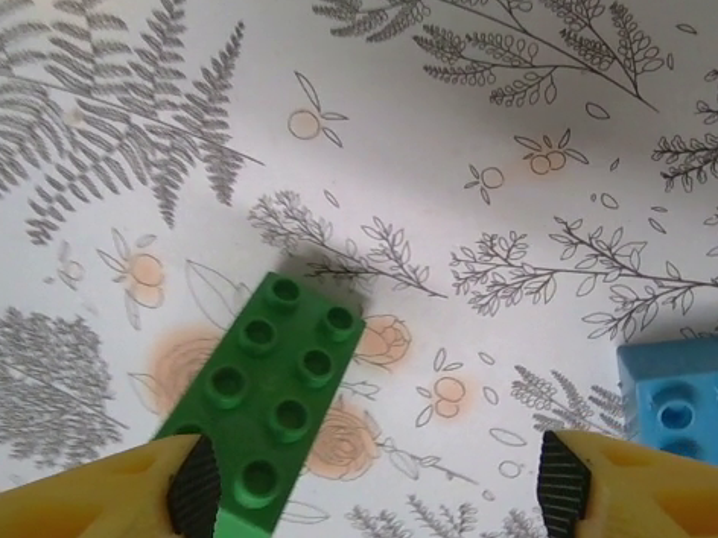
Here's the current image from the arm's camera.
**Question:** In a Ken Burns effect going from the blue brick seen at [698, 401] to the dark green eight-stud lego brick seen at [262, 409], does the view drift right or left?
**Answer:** left

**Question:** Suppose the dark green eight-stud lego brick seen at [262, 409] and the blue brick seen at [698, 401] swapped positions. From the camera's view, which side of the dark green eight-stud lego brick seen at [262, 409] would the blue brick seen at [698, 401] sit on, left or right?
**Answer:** left

